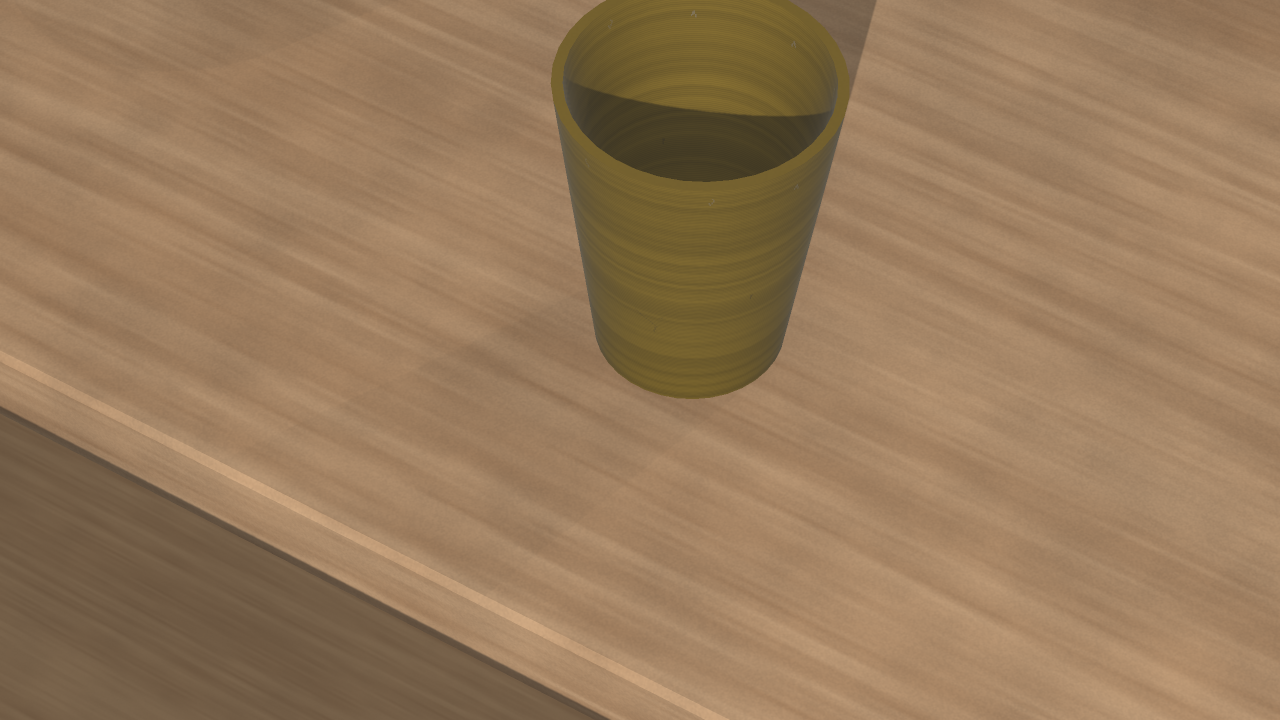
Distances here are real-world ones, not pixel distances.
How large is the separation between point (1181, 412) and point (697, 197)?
0.163 metres

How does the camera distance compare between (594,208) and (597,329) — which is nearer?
(594,208)

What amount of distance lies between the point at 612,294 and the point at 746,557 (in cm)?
7.7

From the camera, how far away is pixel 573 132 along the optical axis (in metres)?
0.738

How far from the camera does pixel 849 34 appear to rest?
898 mm

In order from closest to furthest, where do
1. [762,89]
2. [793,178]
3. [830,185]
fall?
[793,178] < [762,89] < [830,185]

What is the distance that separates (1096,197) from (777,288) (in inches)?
5.03

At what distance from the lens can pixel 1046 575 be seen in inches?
30.36

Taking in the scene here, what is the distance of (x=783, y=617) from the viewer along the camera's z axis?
2.498ft

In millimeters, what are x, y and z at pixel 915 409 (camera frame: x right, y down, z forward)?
(75, 13, 806)

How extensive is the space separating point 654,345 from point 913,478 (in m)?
0.077

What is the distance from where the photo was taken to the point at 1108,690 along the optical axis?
0.749 meters

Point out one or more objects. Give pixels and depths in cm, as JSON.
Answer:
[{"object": "cup", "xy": [700, 118], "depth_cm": 80.2}]

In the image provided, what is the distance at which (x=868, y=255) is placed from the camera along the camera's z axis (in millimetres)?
841

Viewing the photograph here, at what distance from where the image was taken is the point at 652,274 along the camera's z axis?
0.760 m

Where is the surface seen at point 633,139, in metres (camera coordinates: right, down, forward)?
(-0.002, -0.059, 0.801)

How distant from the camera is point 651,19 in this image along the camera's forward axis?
0.777 metres

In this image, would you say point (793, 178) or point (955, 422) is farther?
point (955, 422)
